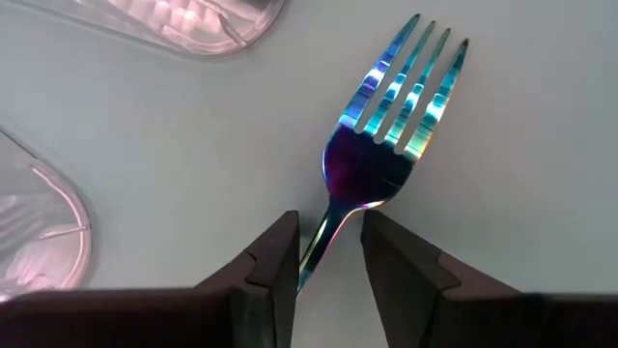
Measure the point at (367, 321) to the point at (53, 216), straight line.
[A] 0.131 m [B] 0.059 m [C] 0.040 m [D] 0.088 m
A
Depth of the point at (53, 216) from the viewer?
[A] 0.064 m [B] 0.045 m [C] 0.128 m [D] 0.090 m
C
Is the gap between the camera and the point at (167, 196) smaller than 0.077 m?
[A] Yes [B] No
B
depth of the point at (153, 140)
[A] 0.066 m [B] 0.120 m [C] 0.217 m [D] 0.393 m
B
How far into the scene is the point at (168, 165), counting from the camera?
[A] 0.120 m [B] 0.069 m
A
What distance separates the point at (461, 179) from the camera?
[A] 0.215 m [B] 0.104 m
B
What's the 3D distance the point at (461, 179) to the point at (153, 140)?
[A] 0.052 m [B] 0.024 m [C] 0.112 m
C
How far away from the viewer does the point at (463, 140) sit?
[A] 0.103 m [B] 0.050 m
A
